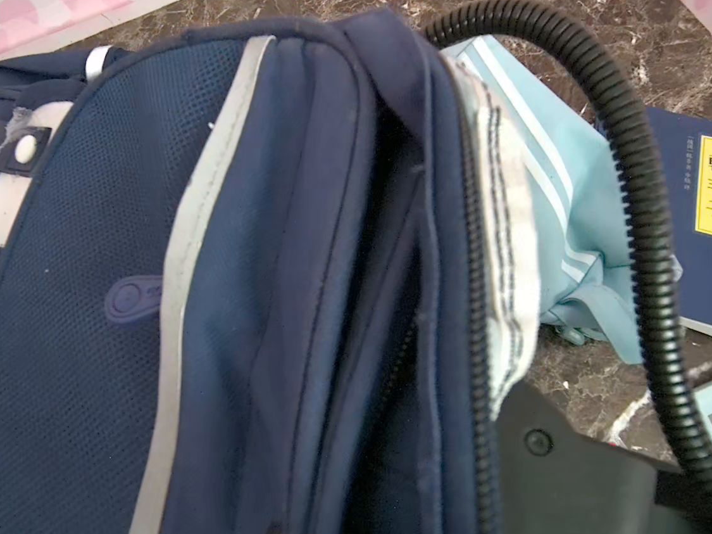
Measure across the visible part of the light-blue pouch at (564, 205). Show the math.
Actual size ≈ 22.1 cm
Edges: (510, 52), (618, 355)
Size in the image = √((618 − 510)² + (355 − 52)²) = 322 px
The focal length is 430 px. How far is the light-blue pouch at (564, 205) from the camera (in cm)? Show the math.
Distance from the camera = focal length × actual size / size in the image = 430 × 22.1 / 322 = 29.5 cm
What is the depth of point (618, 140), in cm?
8.3
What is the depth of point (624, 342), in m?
0.274
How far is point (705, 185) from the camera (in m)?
0.366
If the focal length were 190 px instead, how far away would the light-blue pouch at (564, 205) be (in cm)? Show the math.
Distance from the camera = focal length × actual size / size in the image = 190 × 22.1 / 322 = 13.0 cm
